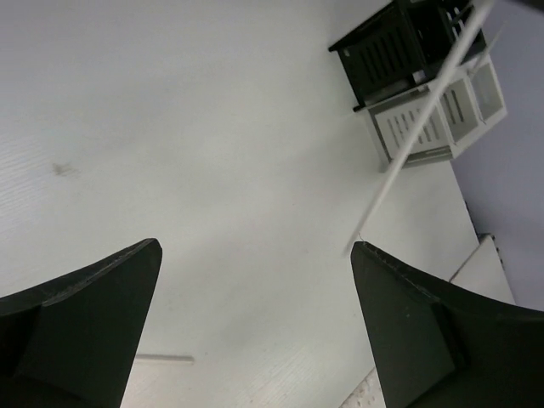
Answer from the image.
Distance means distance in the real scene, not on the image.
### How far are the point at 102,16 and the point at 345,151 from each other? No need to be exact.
Around 36 centimeters.

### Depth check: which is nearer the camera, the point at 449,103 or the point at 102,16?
The point at 102,16.

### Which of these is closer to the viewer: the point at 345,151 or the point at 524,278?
The point at 345,151.

